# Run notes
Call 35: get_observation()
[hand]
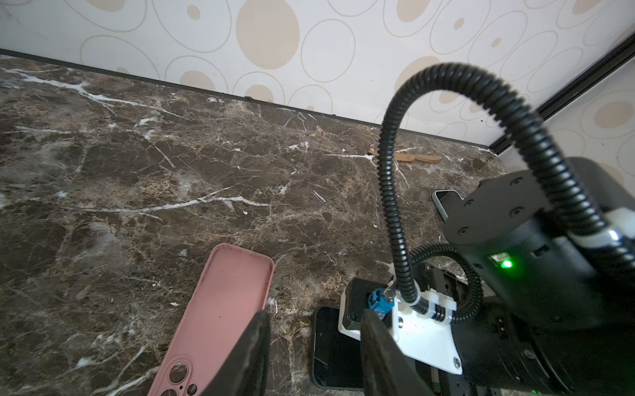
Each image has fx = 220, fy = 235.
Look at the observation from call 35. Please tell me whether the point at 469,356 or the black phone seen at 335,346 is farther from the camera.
The black phone seen at 335,346
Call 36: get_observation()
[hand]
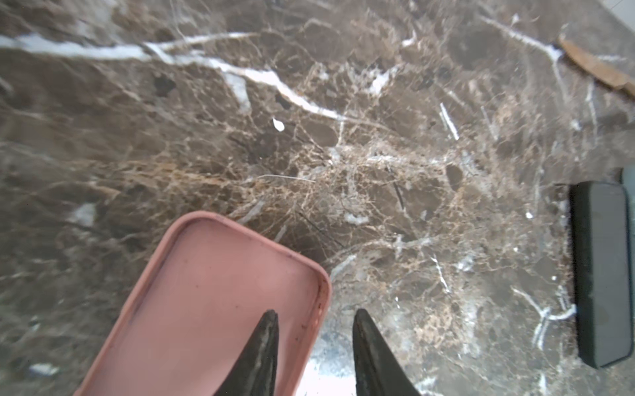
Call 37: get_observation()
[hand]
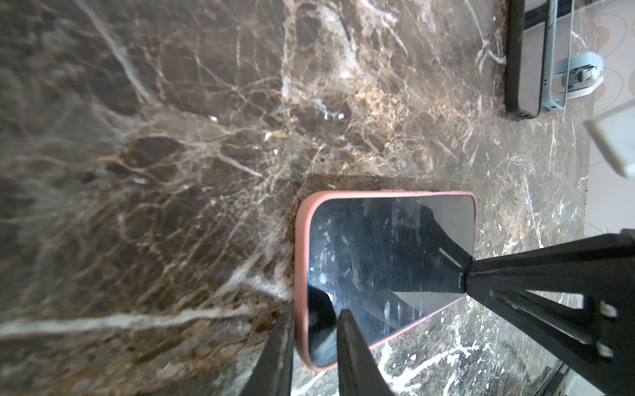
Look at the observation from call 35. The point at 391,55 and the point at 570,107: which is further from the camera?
The point at 570,107
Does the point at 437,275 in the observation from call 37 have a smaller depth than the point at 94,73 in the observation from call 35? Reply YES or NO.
YES
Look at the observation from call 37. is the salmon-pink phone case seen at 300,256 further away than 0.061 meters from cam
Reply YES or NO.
YES
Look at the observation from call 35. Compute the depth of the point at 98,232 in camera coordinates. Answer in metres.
About 0.231 meters
